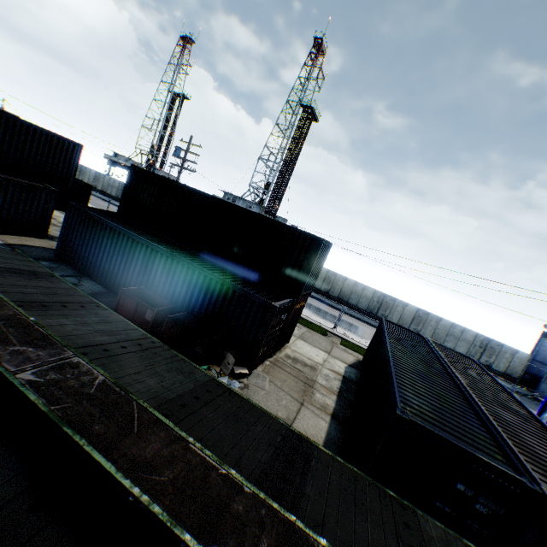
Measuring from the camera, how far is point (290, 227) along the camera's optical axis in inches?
501

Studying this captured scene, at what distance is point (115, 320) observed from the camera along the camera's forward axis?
394cm

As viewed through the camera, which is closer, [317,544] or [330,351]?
[317,544]

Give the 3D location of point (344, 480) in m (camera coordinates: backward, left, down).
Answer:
(-2.70, -0.69, 2.04)

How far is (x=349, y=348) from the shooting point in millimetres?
18781

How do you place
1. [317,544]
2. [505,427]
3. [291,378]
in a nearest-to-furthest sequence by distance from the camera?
[317,544]
[505,427]
[291,378]

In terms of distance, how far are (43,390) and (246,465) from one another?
1684mm

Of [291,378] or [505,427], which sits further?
[291,378]

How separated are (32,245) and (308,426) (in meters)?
16.4

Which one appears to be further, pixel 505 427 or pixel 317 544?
pixel 505 427

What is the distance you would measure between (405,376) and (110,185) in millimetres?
53300

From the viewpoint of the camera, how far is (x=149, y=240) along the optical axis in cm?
1302

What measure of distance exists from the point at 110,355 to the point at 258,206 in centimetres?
3992

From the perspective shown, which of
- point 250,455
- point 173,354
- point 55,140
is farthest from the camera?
point 55,140

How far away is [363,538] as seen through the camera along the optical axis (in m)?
2.11

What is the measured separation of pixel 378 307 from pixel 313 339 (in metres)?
17.9

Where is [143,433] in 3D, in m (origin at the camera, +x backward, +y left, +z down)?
(-1.99, 0.95, 1.17)

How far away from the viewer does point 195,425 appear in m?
2.52

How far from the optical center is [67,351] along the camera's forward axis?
2.49m

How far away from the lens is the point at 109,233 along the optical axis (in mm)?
13062

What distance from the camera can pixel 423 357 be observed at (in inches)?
462

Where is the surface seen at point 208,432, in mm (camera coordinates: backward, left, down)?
(-2494, 596, 1454)

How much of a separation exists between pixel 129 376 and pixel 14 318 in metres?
1.21
